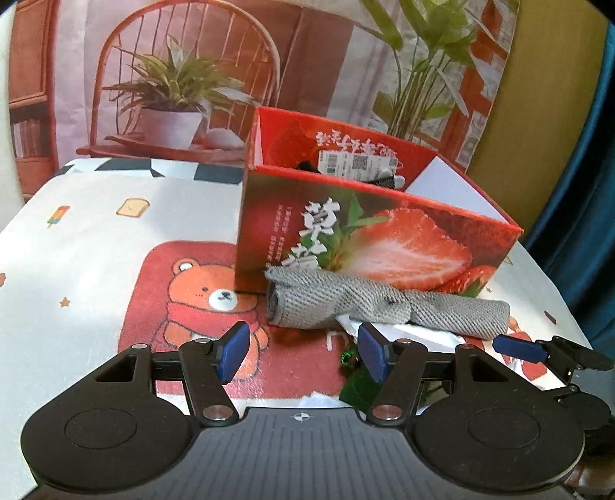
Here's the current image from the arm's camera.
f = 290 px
<question>What's the z-distance of pixel column 349, row 67 from the camera?
A. 0.997 metres B. 0.464 metres</question>
<answer>B. 0.464 metres</answer>
<question>Distance of pixel column 374, row 208 from the lens?
A. 0.138 metres B. 0.321 metres C. 0.210 metres</question>
<answer>C. 0.210 metres</answer>
<question>Figure out whether pixel column 403, row 63 or pixel column 366, row 130 is nearer the camera.
A. pixel column 366, row 130 B. pixel column 403, row 63</question>
<answer>A. pixel column 366, row 130</answer>
<question>Tell me the distance between the camera and pixel column 416, row 214.
A. 0.101 metres B. 0.216 metres</question>
<answer>B. 0.216 metres</answer>
<question>Would pixel column 503, row 92 be more than 0.2 metres from the camera in this shot?
A. No B. Yes</question>
<answer>B. Yes</answer>
